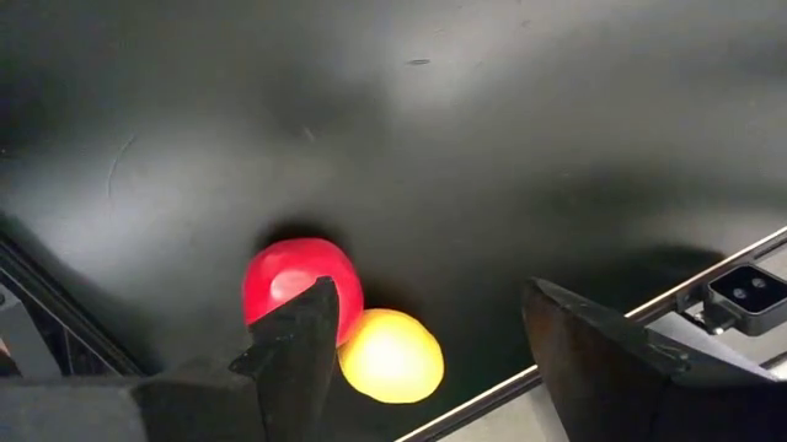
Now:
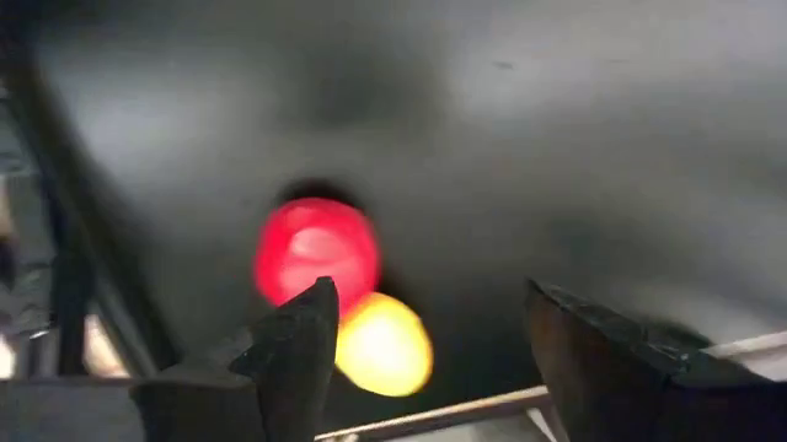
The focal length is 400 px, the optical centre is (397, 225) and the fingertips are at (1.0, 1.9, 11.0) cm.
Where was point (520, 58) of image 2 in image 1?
[427, 50]
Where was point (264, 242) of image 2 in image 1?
[247, 295]
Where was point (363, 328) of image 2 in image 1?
[365, 344]
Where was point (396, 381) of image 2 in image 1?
[412, 387]
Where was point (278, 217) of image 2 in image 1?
[254, 269]
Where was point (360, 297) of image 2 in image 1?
[355, 320]
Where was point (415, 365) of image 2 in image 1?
[427, 368]
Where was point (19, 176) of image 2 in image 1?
[5, 308]
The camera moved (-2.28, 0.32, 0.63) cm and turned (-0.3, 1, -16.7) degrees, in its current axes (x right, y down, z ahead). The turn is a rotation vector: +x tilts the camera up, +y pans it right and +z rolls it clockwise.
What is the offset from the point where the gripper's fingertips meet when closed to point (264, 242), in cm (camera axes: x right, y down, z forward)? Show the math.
Match in image 1: (247, 295)
Lens distortion: small
Without the rotation = (247, 295) rotated by (0.3, -1, 16.7) degrees = (226, 246)
Parallax in x = 226 − 264 = -38 px
Pixels from centre = 226 − 397 = -171 px
Depth = (focal length × move right − pixels from centre × move ahead) / parallax = (400 × (-2.28) − (-171) × 0.63) / (-38) = (-912 − (-107.73)) / (-38) = -804.27 / (-38) = 21.2 cm
Right of the camera = (x − centre x) × depth / focal length = (264 − 397) × 21.2 / 400 = -7.0 cm
Down from the camera = (y − centre y) × depth / focal length = (242 − 225) × 21.2 / 400 = 0.9 cm
Offset = (right, down, depth) − fingertips = (-7.0, 0.9, 21.2) − (1.0, 1.9, 11.0) = (-8.0, -1.0, 10.2) cm
Is that point where the fingertips would close? no
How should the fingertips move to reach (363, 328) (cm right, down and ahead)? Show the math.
Match in image 1: (365, 344)
Lens distortion: small
Without the rotation = (365, 344) rotated by (0.3, -1, 16.7) degrees = (326, 327)
Parallax in x = 326 − 363 = -37 px
Pixels from centre = 326 − 397 = -71 px
Depth = (focal length × move right − pixels from centre × move ahead) / parallax = (400 × (-2.28) − (-71) × 0.63) / (-37) = (-912 − (-44.73)) / (-37) = -867.27 / (-37) = 23.4 cm
Right of the camera = (x − centre x) × depth / focal length = (363 − 397) × 23.4 / 400 = -2.0 cm
Down from the camera = (y − centre y) × depth / focal length = (328 − 225) × 23.4 / 400 = 6.0 cm
Offset = (right, down, depth) − fingertips = (-2.0, 6.0, 23.4) − (1.0, 1.9, 11.0) = (-3.0, 4.1, 12.4) cm
Is that point where the fingertips would close? no
